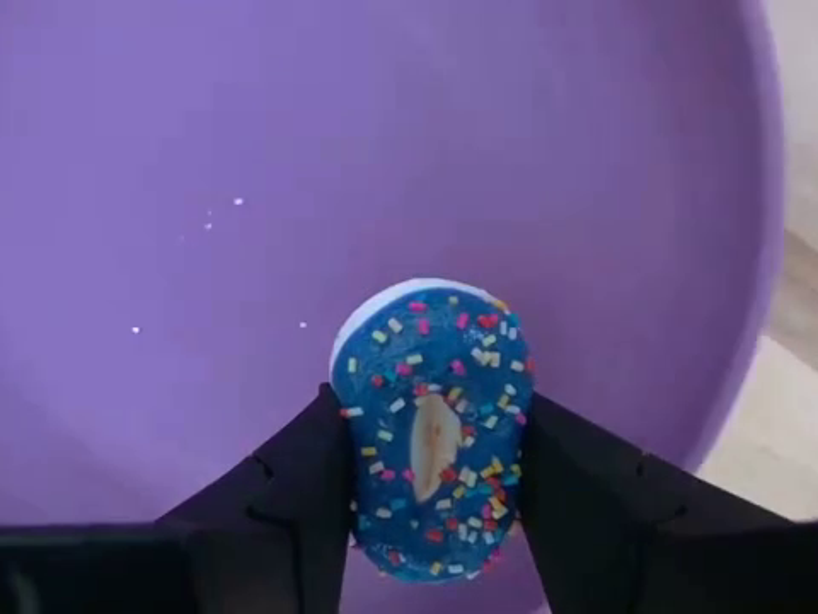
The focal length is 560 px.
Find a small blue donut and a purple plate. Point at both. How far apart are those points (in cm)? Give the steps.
Small blue donut: at (430, 364), depth ≈ 8.4 cm
Purple plate: at (142, 178), depth ≈ 11.9 cm
Difference in the image plane ≈ 6.9 cm
Depth difference = 11.9 − 8.4 = 3.5 cm
Straight-line distance = √(difference in the image plane² + depth difference²) = √(6.9² + 3.5²) = 7.7 cm
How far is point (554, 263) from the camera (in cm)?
10.9
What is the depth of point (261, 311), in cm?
12.2
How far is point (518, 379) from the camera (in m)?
0.086
